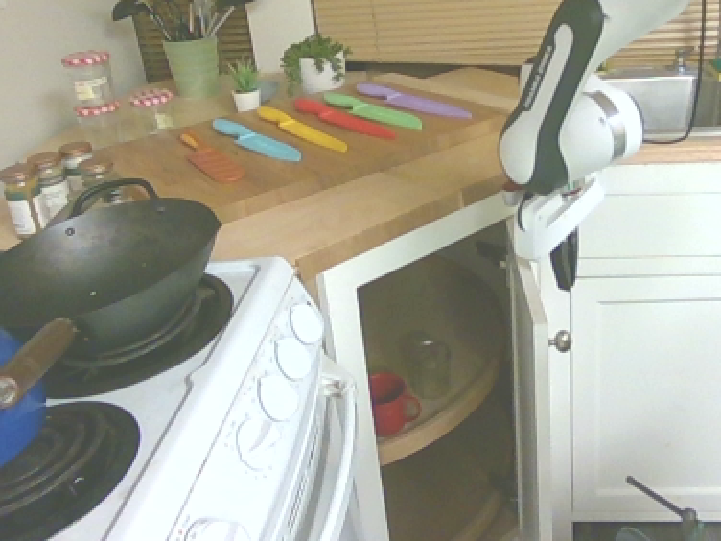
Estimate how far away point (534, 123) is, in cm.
83.1
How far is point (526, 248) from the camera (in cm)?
98.8
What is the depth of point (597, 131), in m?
0.87
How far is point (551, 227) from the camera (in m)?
1.01
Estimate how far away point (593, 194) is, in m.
1.09
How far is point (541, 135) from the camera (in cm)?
82.5
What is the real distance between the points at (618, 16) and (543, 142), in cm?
16.3
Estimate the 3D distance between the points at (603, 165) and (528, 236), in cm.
14.8
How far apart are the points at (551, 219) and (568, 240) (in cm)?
7.5
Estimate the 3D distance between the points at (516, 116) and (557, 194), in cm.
19.1
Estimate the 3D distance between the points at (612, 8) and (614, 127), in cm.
18.3
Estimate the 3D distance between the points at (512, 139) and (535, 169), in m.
0.04
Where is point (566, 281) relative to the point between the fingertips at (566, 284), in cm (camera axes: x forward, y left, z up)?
-1.8, 0.3, 0.8
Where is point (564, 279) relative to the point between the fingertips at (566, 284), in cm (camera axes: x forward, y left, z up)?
-1.8, 0.6, 1.1
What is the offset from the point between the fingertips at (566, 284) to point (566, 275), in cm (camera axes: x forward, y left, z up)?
-2.6, 0.4, 1.7
